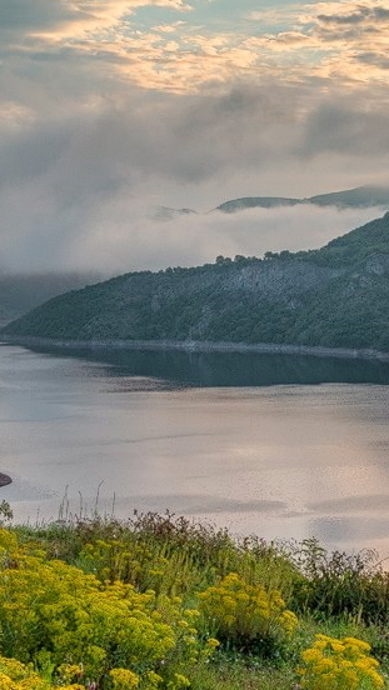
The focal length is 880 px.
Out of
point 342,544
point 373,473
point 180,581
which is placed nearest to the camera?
point 180,581

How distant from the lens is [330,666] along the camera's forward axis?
6.02 m

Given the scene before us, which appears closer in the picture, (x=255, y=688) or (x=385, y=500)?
(x=255, y=688)

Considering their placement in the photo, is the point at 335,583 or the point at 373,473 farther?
the point at 373,473

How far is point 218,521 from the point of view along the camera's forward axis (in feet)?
130

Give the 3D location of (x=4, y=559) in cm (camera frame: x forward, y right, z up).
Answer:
(734, -160, -182)

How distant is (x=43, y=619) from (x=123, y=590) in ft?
2.82

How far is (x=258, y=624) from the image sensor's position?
8.75m

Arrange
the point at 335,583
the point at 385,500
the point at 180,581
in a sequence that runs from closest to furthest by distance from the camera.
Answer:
the point at 180,581
the point at 335,583
the point at 385,500

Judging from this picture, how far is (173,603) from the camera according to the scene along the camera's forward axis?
8186mm

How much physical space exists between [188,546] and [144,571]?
2.90 meters

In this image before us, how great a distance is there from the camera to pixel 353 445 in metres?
63.7

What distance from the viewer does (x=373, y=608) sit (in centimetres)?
1194

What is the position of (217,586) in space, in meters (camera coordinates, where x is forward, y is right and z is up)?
(8.74, 0.23, -2.47)

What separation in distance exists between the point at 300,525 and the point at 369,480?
41.6 ft

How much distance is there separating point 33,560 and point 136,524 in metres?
7.10

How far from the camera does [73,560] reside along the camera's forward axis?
11.1 meters

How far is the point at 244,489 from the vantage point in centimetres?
4837

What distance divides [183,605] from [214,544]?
4.21 meters

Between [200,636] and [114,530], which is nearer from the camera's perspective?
[200,636]

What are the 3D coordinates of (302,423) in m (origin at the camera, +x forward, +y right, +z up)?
(75.62, 9.31, -6.90)

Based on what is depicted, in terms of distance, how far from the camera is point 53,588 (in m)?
5.91

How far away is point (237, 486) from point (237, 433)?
22.1 metres
